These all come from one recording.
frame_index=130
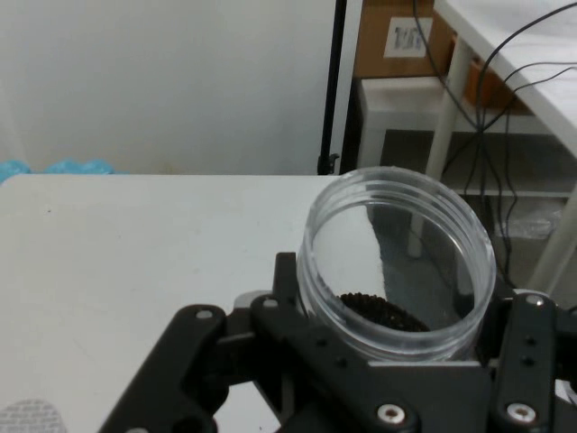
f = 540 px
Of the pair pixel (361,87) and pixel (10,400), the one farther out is pixel (361,87).
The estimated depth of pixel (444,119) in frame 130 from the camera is 1.256m.
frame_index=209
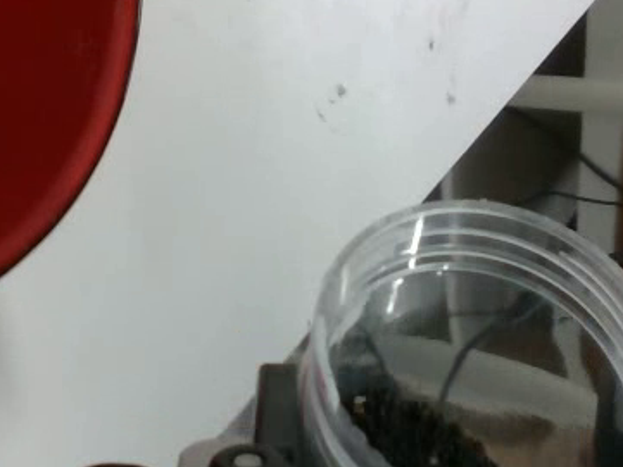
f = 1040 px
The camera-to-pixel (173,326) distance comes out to 0.426m.
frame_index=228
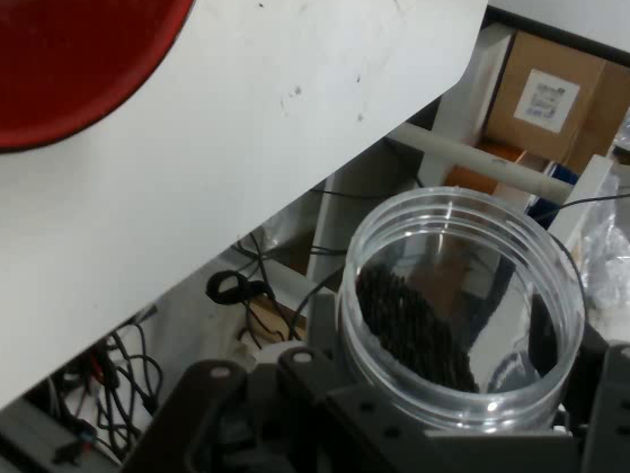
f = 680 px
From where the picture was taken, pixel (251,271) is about 0.898m away.
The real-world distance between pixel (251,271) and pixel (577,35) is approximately 0.527m.
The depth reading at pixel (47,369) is 0.392m.
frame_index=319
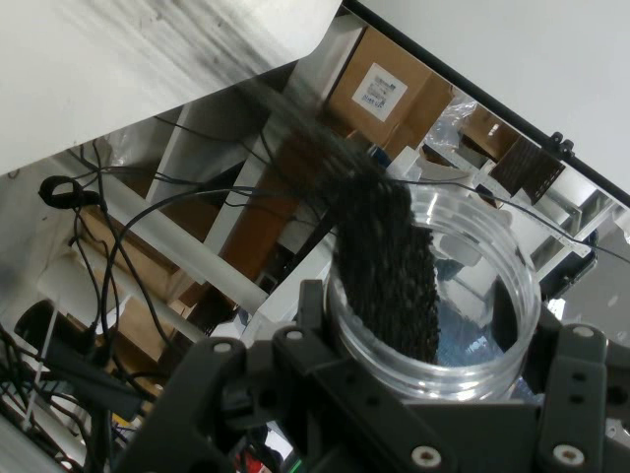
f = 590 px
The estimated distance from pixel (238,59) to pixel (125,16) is 0.219m.
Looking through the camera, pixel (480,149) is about 1.929m away.
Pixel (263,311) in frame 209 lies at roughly 0.483m from the camera.
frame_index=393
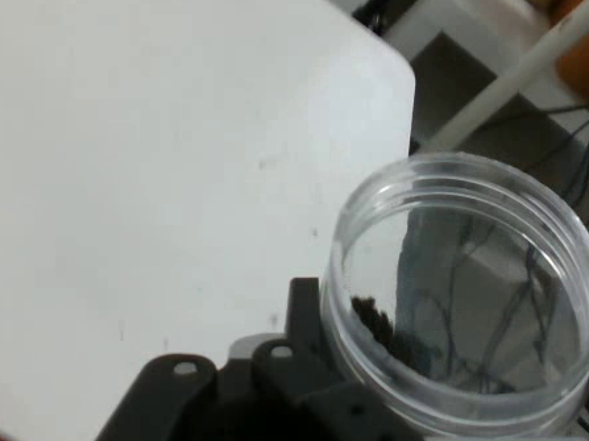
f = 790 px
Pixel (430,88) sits 1.523m from the camera.
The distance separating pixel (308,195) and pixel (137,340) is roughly 0.220m.
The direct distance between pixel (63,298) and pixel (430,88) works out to 1.144m.
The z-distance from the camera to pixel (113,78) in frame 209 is 0.279m.
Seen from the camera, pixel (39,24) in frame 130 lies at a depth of 1.119m.
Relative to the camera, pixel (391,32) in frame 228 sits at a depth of 0.592m.
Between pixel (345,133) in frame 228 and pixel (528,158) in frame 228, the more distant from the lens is pixel (528,158) in frame 228.
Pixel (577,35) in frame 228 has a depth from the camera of 0.895m.
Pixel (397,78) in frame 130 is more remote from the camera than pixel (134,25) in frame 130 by 0.300m.
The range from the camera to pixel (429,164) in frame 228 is 1.345m.
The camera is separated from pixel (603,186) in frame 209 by 1.359m.
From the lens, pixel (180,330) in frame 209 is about 0.430m away.
